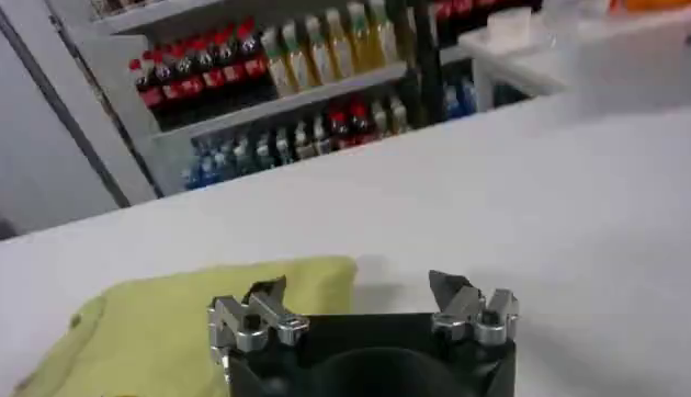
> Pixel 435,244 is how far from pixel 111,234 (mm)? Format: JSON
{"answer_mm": 469}
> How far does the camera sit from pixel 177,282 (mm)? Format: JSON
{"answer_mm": 362}
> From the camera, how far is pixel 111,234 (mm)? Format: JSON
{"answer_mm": 528}
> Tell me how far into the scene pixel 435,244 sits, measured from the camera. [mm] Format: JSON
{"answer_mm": 318}
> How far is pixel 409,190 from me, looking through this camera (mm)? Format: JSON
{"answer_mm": 406}
